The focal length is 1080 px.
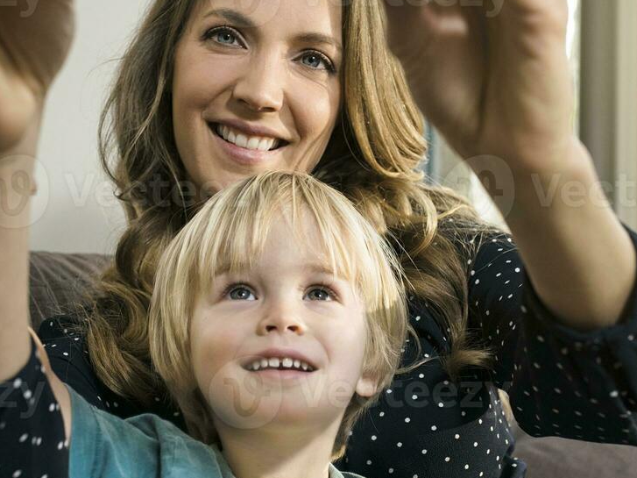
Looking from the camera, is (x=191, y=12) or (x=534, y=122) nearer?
(x=534, y=122)

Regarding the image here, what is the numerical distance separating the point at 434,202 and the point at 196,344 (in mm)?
471

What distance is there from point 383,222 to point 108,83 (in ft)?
2.51

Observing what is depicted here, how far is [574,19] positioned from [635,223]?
2.33ft

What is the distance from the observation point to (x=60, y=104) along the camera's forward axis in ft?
6.08

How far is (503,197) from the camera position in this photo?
0.70 m

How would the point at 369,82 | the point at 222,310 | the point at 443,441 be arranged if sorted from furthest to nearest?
the point at 369,82, the point at 443,441, the point at 222,310

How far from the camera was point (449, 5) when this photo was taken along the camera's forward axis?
665 mm

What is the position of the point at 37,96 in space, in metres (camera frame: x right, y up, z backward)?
(-0.17, 0.08, -0.64)

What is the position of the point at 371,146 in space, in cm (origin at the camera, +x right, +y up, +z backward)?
(6, 11, -126)

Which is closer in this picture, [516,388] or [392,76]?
[516,388]

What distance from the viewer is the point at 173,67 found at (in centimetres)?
131

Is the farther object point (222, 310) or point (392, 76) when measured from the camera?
point (392, 76)

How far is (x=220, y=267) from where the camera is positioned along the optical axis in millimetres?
908

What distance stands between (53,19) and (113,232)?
3.88 feet

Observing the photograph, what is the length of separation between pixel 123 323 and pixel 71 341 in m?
0.06

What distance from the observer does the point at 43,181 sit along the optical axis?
5.89ft

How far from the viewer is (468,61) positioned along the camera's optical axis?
2.23 ft

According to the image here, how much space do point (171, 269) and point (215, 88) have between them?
0.32 m

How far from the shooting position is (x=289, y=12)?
1199mm

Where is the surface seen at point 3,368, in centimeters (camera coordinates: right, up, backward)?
(-21, -9, -71)

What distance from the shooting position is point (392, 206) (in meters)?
1.20

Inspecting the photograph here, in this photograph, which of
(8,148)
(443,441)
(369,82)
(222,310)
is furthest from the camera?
(369,82)
